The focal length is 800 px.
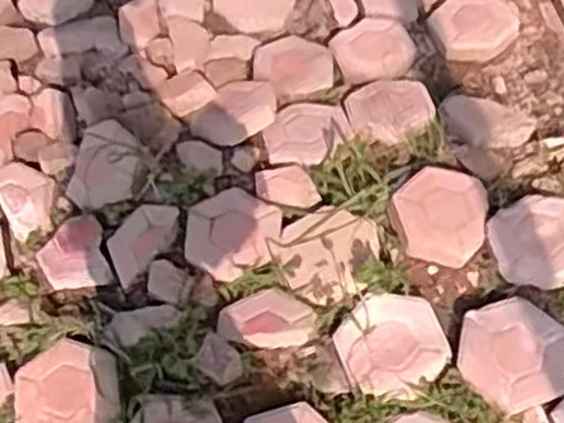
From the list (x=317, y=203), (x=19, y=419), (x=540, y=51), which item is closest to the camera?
(x=19, y=419)

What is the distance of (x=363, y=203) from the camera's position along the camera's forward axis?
5.462 ft

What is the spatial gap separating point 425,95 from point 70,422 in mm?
1039

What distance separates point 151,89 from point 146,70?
4.7 cm

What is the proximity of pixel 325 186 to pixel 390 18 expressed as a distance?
56.0cm

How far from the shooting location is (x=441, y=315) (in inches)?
60.88

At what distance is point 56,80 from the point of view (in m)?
1.939

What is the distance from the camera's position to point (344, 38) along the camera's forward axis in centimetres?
203.4

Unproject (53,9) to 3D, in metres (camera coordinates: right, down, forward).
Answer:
(-0.589, -0.522, 2.048)

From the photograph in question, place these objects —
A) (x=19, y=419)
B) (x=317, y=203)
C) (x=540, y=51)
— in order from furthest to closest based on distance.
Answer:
(x=540, y=51), (x=317, y=203), (x=19, y=419)

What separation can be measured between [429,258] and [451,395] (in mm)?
277

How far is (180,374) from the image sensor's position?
5.004 feet

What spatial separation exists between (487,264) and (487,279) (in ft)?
0.101

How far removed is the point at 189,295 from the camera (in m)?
1.613

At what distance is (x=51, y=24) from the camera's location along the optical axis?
2.052 metres

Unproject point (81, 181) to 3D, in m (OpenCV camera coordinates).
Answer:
(-0.438, -0.066, 1.741)

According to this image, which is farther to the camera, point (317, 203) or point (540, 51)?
point (540, 51)

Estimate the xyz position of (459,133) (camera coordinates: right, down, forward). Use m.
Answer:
(0.392, -0.174, 1.788)

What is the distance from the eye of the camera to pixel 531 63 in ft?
6.358

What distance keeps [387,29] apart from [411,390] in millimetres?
950

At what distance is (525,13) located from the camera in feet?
6.593

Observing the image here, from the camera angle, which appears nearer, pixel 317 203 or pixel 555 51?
pixel 317 203
